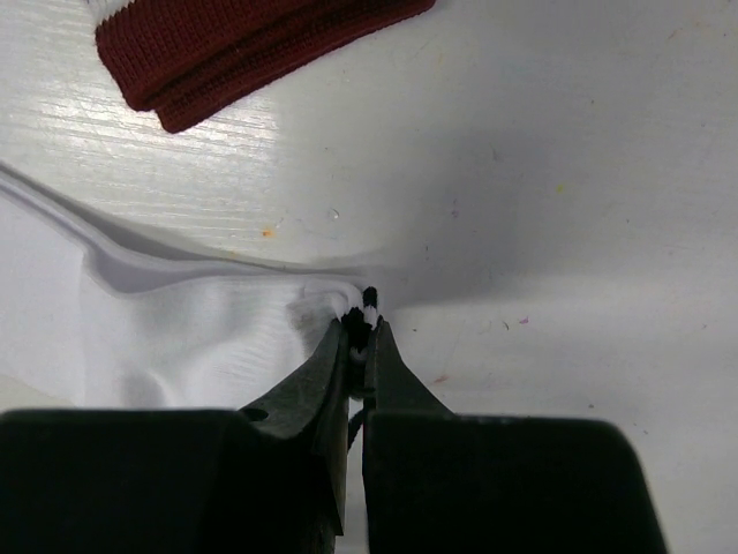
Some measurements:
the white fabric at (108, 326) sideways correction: 8.9 cm left
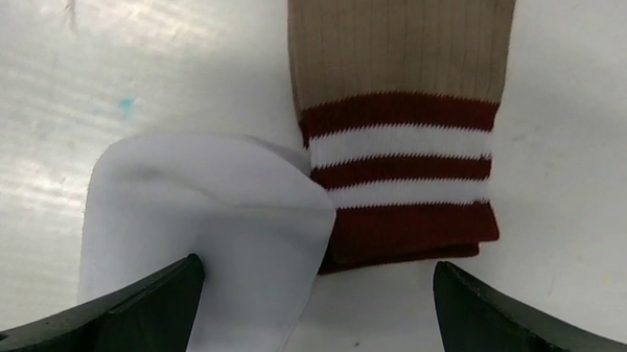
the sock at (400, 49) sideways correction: 2.8 cm right
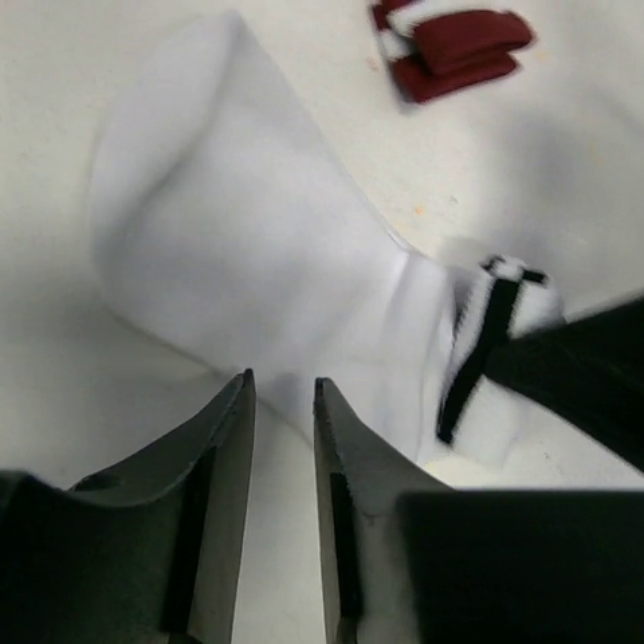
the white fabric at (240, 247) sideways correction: 1.5 cm left
